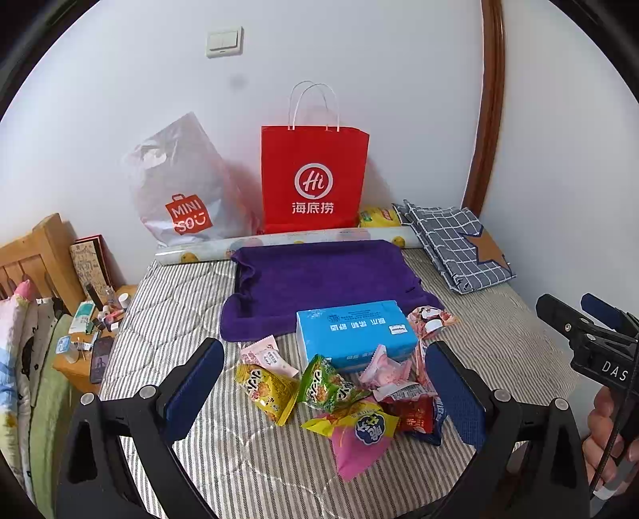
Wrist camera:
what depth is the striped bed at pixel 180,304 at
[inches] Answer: 16.0in or so.
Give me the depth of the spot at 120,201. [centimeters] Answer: Estimated at 51.6cm.
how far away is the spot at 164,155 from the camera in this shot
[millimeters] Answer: About 337mm from the camera.
